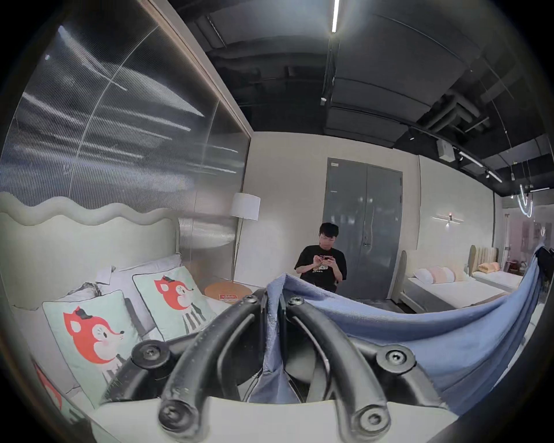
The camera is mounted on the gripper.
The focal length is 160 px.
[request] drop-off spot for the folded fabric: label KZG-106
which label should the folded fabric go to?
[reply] KZG-106
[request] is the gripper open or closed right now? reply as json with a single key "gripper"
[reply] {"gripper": "closed"}
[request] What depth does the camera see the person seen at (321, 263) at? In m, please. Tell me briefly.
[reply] 1.47m or so.
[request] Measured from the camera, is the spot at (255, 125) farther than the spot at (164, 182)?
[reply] Yep
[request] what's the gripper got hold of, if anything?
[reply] a blue cloth
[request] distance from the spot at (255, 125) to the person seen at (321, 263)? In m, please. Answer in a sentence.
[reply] The distance is about 2.73m.
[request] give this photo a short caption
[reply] robot gripper in a bedroom showroom
